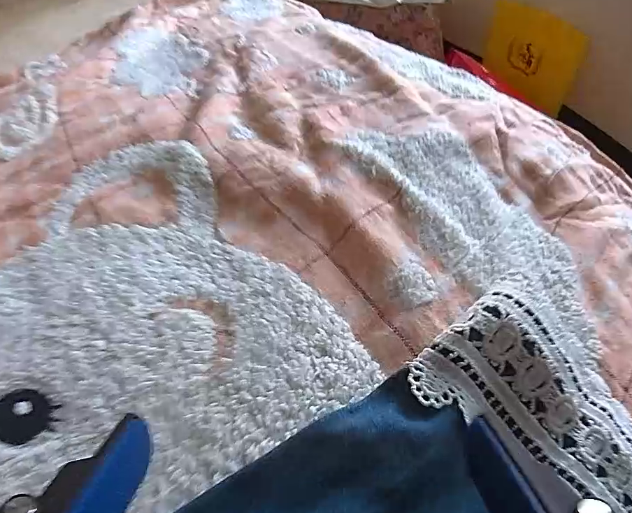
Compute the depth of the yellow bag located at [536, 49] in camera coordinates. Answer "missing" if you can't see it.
roughly 114.7 centimeters
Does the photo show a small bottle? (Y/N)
N
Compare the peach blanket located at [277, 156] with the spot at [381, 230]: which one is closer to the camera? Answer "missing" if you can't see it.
the spot at [381, 230]
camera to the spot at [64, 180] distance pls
roughly 22.6 centimeters
